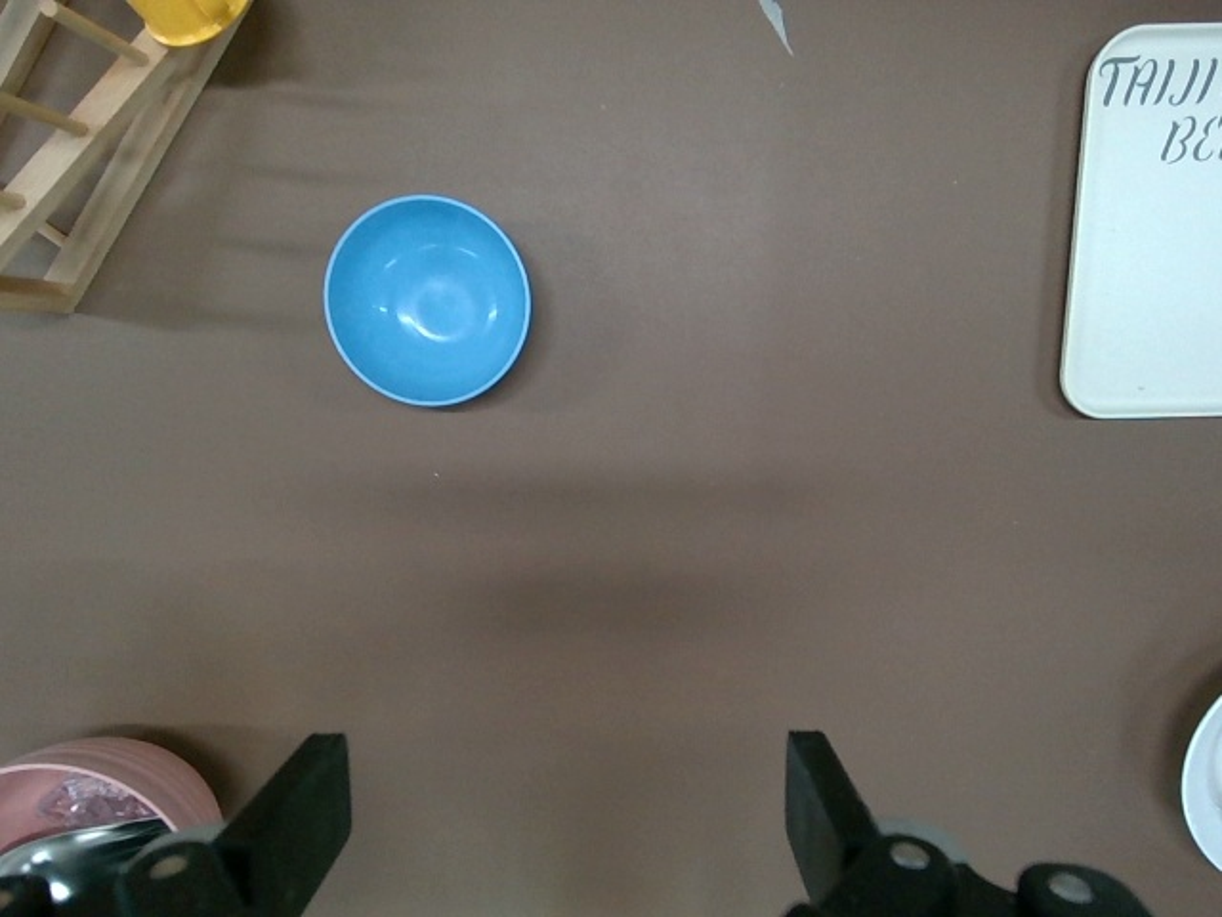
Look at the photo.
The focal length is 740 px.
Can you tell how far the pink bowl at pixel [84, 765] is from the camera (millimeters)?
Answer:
525 millimeters.
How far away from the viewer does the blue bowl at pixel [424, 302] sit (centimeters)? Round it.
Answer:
52 centimeters.
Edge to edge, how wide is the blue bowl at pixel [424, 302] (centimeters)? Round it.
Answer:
13 centimeters.
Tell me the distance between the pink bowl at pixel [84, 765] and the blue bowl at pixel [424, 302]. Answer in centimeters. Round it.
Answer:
41 centimeters.
